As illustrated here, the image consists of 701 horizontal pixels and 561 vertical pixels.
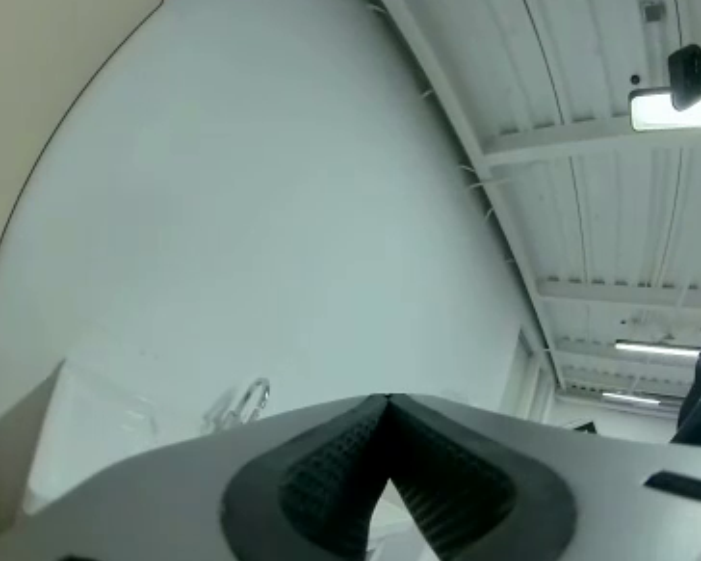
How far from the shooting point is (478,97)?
155.9 cm

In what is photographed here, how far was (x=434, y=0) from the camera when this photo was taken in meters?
1.150

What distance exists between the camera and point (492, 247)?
239.9 centimetres

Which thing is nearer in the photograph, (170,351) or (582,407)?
(170,351)

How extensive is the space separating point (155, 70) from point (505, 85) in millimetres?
1787

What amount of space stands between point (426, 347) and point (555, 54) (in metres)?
1.881

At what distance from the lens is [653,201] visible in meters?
1.402

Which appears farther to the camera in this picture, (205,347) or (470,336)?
(470,336)

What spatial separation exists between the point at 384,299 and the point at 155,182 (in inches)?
43.02

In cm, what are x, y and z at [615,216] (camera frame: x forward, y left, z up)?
(172.7, -207.9, 47.3)

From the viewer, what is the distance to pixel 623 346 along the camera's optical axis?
105.17 inches

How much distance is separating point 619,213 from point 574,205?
367 mm

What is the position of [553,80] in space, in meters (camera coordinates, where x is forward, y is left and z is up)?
(1.197, -1.135, 1.138)

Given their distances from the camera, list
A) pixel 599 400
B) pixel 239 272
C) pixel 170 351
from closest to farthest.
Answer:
pixel 170 351
pixel 239 272
pixel 599 400

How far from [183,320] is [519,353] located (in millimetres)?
4270

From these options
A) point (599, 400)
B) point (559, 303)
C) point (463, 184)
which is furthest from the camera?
point (599, 400)

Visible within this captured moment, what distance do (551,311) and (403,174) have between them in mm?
3347

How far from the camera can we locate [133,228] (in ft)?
2.424

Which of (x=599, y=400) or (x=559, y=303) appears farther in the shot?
(x=599, y=400)

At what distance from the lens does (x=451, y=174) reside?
1.846 meters

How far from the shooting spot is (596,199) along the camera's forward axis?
5.602ft

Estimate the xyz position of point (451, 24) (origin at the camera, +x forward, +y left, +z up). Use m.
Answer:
(1.228, -0.535, 1.445)

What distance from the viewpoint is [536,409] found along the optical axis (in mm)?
4664
